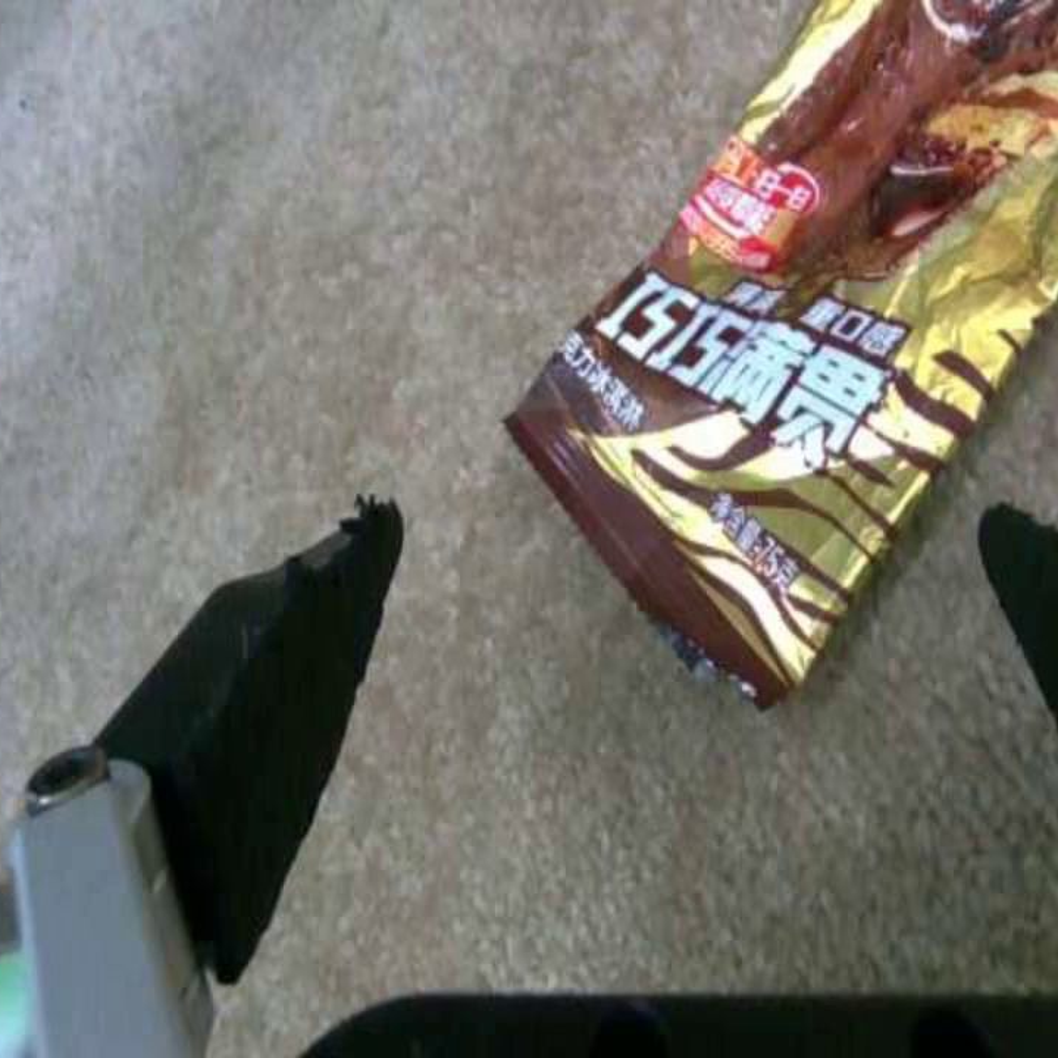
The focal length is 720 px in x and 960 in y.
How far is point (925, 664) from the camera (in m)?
0.127
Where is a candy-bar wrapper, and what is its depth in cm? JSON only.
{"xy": [844, 322], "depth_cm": 13.3}
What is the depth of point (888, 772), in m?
0.125
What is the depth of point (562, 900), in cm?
14.0
